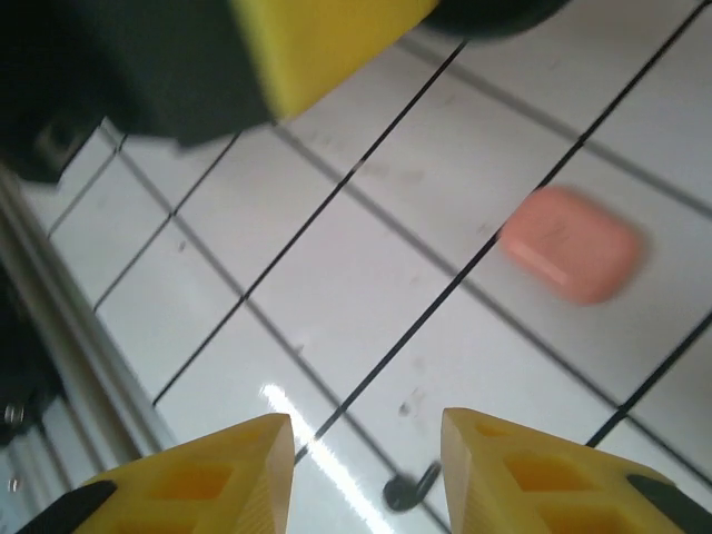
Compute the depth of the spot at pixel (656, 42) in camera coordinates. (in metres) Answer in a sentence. It's 0.237 m away.
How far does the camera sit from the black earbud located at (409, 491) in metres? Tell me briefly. Somewhere near 0.227 m.
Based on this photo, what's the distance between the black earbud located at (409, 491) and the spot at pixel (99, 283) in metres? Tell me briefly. Around 0.281 m, point to point.
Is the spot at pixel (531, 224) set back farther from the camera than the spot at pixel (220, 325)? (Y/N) N
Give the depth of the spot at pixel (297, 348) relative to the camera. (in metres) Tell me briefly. Close to 0.270 m.
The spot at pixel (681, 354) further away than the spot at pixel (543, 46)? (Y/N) N
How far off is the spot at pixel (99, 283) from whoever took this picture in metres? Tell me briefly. Somewhere near 0.346 m.
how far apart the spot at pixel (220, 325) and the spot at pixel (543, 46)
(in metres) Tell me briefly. Approximately 0.268 m.
